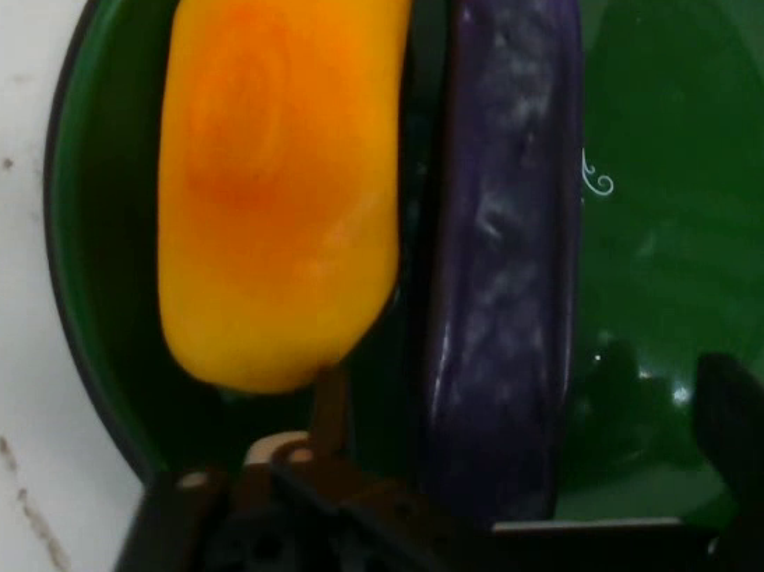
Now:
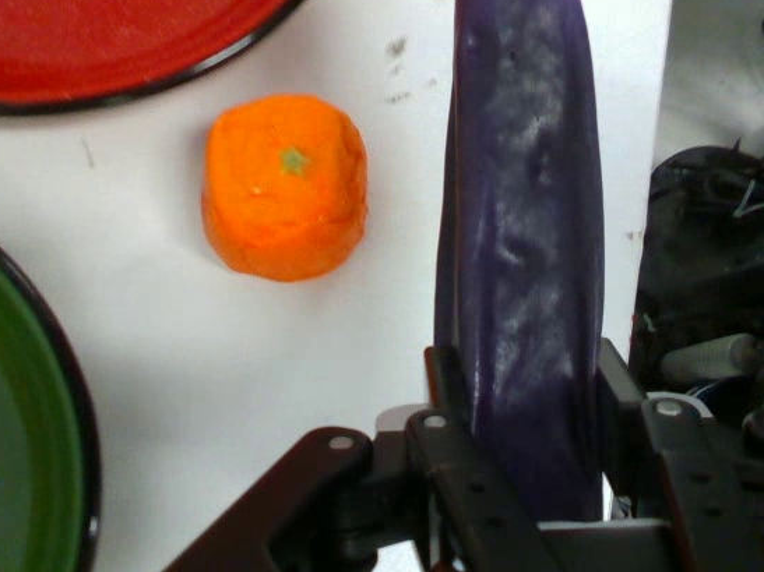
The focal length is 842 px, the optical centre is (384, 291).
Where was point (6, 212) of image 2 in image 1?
out of view
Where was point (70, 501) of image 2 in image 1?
out of view
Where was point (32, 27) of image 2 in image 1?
out of view
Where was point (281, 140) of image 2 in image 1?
out of view
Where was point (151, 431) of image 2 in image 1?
out of view
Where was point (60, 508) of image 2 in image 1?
out of view
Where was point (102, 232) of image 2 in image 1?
out of view
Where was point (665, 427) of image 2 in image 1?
on the gripper
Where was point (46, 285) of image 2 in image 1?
out of view
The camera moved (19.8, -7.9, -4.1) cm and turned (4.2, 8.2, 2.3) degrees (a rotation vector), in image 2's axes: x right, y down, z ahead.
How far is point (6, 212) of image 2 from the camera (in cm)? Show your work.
Match in image 1: out of view, so can't triangulate
Depth ≈ 29.5 cm
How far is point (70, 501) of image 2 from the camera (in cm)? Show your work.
Match in image 1: out of view, so can't triangulate
Depth ≈ 26.2 cm
